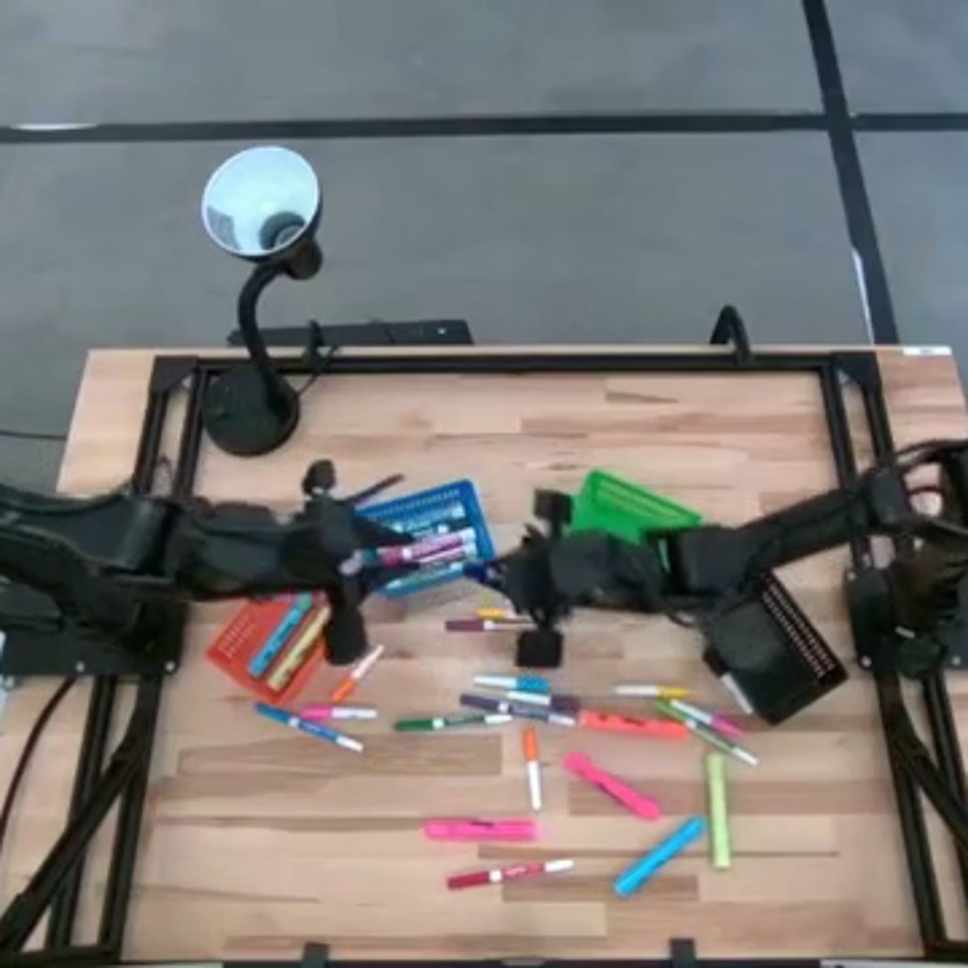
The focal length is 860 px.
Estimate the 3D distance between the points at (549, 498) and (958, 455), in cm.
37.5
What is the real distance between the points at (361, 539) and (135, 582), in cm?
20.2
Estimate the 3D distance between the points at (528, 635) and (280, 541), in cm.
27.1
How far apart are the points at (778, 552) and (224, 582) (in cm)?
46.3
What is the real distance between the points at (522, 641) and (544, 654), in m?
0.026
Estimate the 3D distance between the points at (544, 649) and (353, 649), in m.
0.216
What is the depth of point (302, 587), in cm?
76.0
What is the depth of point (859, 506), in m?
0.694
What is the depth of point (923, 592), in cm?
87.0
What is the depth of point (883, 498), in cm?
68.0
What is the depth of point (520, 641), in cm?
87.3
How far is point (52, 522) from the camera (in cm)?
69.6
